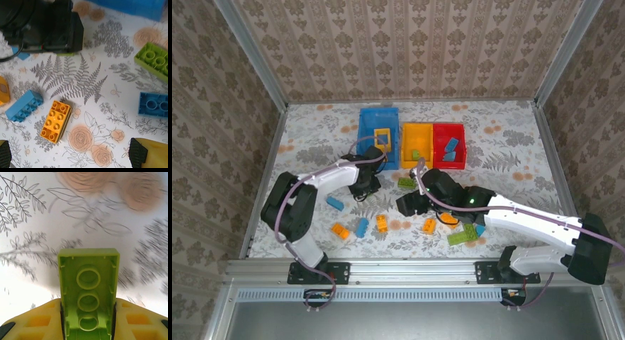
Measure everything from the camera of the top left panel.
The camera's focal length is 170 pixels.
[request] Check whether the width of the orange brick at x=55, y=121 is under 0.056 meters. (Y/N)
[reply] Y
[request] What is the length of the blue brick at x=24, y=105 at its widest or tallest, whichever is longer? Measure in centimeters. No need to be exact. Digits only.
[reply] 7
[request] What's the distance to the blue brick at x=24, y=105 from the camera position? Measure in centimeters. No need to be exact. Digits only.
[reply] 29
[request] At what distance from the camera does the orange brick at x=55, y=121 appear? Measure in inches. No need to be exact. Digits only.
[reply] 11
